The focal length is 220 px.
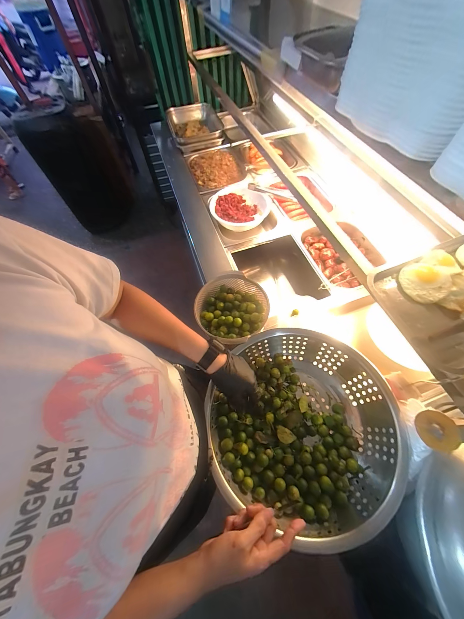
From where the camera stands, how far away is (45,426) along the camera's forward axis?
0.18 metres

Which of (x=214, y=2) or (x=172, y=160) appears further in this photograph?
(x=172, y=160)

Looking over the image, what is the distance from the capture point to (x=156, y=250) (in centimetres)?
203.1

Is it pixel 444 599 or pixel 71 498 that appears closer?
pixel 71 498

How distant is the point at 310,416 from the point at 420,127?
521 mm

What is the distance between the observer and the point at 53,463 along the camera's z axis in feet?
0.58

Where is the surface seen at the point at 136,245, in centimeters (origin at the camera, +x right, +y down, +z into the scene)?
(-87.7, -59.3, 206.2)

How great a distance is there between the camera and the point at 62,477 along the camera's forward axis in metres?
0.18

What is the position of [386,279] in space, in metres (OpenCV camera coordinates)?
(0.292, -0.056, 0.422)

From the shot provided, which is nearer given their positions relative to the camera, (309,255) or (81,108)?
(309,255)

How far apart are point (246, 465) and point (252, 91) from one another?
1726mm

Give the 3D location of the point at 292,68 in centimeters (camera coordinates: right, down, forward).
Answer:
(11.2, -44.3, 41.1)

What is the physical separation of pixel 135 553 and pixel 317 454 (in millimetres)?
380

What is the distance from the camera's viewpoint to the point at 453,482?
404 mm

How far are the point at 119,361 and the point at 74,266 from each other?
5.13 inches

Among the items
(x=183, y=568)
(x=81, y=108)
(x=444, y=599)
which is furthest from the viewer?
(x=81, y=108)

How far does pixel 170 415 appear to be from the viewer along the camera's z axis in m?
0.28

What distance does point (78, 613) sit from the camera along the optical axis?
0.17 m

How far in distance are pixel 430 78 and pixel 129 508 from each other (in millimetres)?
492

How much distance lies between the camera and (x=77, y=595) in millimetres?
171

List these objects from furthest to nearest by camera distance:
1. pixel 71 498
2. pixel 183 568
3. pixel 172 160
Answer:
pixel 172 160 > pixel 183 568 > pixel 71 498

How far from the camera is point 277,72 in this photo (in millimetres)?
462

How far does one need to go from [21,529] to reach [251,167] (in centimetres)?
124.5
